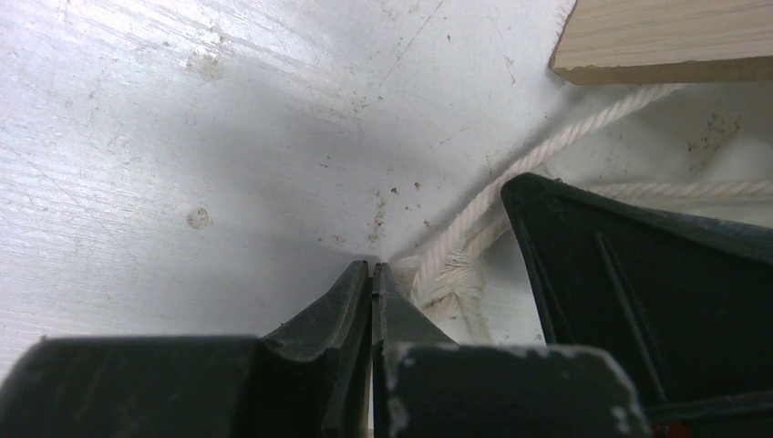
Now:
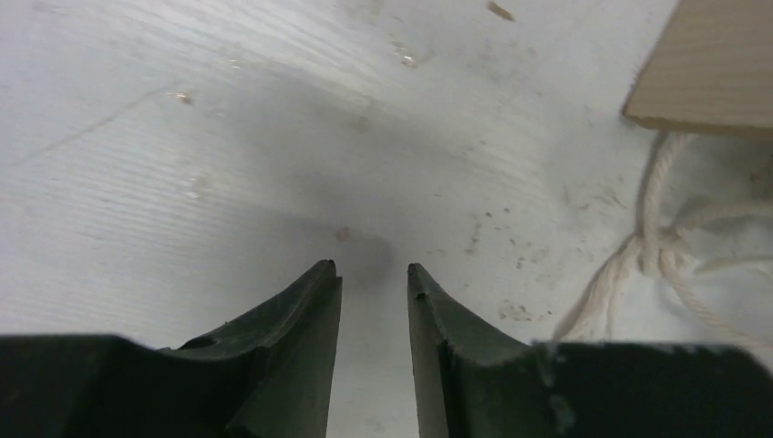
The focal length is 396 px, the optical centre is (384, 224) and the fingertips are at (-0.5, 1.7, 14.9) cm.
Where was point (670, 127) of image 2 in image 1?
[603, 78]
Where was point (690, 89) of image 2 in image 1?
[624, 25]
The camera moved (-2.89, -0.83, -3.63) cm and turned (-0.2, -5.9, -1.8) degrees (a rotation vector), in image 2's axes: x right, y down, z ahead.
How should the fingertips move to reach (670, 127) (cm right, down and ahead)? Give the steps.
Same point in image 1: (603, 78)
Lens distortion: small
Without the rotation = (603, 78) rotated by (0.2, 5.9, 1.8) degrees = (665, 75)
Parallax in y = 75 - 127 = -52 px
Pixels from centre = 75 - 224 = -149 px
Depth = (focal length * move down - pixels from centre * move ahead) / parallax = (396 * (-0.83) - (-149) * (-3.63)) / (-52) = (-328.68 - 540.87) / (-52) = -869.55 / (-52) = 16.7 cm
Right of the camera ≈ 12.3 cm
Down from the camera ≈ -4.1 cm
Offset = (right, down, depth) - fingertips = (12.3, -4.1, 16.7) - (-0.5, 1.7, 14.9) = (12.8, -5.8, 1.8) cm
Is that point where the fingertips would close? no
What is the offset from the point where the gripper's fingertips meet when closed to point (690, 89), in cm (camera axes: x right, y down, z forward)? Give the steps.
Same point in image 1: (624, 25)
Lens distortion: small
Without the rotation = (624, 25) rotated by (0.2, 5.9, 1.8) degrees = (691, 17)
Parallax in y = 17 - 89 = -72 px
Pixels from centre = 17 - 224 = -207 px
Depth = (focal length * move down - pixels from centre * move ahead) / parallax = (396 * (-0.83) - (-207) * (-3.63)) / (-72) = (-328.68 - 751.41) / (-72) = -1080.09 / (-72) = 15.0 cm
Right of the camera ≈ 11.8 cm
Down from the camera ≈ -5.2 cm
Offset = (right, down, depth) - fingertips = (11.8, -5.2, 15.0) - (-0.5, 1.7, 14.9) = (12.3, -6.9, 0.1) cm
Is that point where the fingertips would close? no
